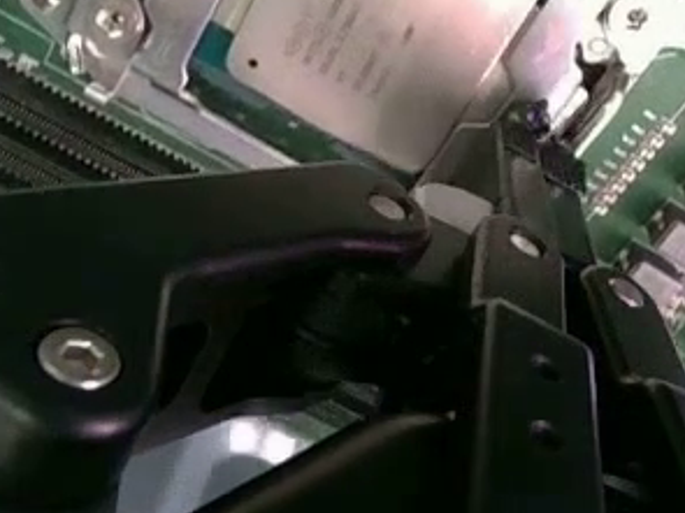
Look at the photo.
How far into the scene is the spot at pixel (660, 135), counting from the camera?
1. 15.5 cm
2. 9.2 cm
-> 1.
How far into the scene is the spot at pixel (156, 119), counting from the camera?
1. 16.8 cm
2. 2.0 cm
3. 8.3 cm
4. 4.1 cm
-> 1.
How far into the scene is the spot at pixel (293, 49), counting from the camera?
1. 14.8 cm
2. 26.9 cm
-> 1.
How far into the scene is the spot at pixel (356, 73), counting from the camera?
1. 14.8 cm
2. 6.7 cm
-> 1.
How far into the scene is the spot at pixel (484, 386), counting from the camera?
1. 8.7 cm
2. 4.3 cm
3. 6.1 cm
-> 1.
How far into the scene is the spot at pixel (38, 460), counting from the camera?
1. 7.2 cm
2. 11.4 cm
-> 1.
